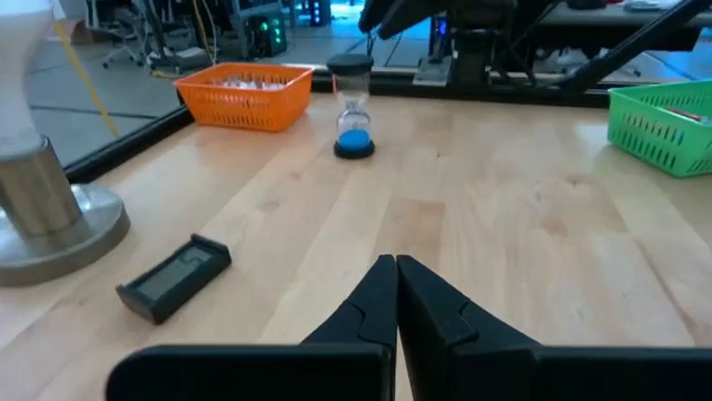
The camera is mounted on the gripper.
How much is the distance from the surface at x=147, y=248 to the surface at x=686, y=334, in centimetres? Number only.
35.1
farther from camera: the surface at x=147, y=248 than the surface at x=675, y=101?
No
Work out whether the surface at x=335, y=70 or the surface at x=686, y=334 is the more distant one.
surface at x=335, y=70
what depth is the surface at x=368, y=369 at
Answer in centimetres. Number only.
3.5
